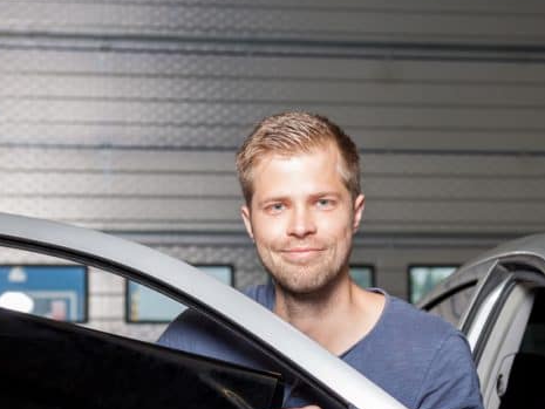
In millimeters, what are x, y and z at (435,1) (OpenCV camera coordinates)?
(1383, -1718, 10657)

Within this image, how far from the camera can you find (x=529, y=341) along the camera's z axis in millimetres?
3228

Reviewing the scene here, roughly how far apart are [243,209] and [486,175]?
8637mm

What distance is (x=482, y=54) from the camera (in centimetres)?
1066

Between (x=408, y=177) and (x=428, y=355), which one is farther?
(x=408, y=177)

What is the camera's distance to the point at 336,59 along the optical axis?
1055 cm

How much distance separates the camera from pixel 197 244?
1023 cm

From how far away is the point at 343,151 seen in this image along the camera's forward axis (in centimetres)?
206

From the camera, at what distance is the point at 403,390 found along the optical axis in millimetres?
2017

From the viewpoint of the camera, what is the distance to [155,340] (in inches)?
77.6

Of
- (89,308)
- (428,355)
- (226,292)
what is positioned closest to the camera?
(226,292)

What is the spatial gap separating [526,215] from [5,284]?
14.3 feet

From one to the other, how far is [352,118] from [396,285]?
1.44 meters

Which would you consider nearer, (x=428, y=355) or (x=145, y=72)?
(x=428, y=355)

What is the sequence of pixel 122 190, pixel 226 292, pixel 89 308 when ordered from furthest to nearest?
pixel 122 190
pixel 89 308
pixel 226 292

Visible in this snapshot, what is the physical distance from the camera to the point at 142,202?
33.7ft

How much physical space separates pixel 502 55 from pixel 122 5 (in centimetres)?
322

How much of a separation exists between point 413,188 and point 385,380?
28.1 ft

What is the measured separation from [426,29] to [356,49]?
63 centimetres

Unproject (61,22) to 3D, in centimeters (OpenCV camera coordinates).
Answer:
(-170, -146, 1020)

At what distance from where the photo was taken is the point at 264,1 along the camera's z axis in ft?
34.4

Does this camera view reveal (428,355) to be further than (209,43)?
No

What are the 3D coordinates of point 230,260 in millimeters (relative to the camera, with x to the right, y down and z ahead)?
(-345, 462, 10254)
